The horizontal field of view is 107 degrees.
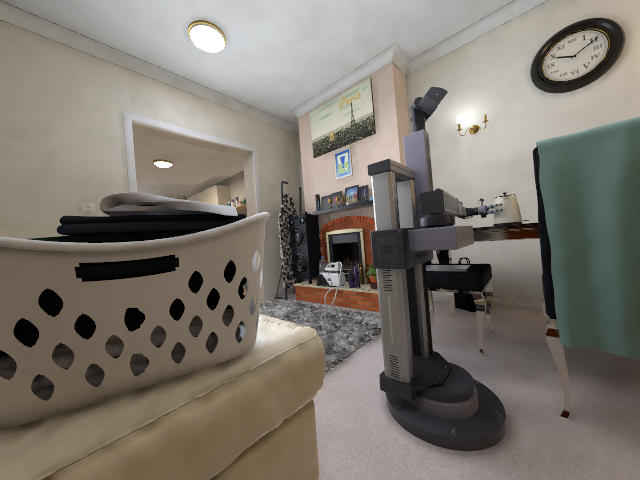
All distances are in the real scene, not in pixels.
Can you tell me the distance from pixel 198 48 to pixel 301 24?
1035mm

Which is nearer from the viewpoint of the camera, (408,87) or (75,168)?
(75,168)

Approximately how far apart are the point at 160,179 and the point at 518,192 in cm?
647.6

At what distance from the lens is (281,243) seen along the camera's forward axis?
10.839ft

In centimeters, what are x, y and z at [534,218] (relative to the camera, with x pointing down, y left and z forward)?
(-19.4, -193.2, 213.6)

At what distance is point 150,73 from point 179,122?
1.651 feet

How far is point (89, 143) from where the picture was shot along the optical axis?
7.012 feet

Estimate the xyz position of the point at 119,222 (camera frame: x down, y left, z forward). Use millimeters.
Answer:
(-37, 419, 495)

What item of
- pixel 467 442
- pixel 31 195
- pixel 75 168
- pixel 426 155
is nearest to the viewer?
pixel 467 442

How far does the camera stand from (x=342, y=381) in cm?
132.3

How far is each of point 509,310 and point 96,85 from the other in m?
4.376

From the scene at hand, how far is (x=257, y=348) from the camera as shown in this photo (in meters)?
0.646

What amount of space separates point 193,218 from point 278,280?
3136mm

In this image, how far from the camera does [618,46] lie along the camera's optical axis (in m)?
1.748

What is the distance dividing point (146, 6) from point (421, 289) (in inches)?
114.75

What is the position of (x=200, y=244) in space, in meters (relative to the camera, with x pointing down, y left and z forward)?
(0.010, 0.259, 0.513)

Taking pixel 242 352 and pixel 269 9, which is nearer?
pixel 242 352

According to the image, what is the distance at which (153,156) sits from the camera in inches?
163.34

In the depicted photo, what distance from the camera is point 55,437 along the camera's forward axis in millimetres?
373

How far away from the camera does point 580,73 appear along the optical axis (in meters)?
1.896

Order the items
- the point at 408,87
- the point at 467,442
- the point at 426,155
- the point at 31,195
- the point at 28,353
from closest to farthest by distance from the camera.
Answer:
the point at 28,353
the point at 467,442
the point at 426,155
the point at 31,195
the point at 408,87

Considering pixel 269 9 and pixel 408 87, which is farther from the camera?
pixel 408 87

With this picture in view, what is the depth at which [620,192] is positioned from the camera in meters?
0.784
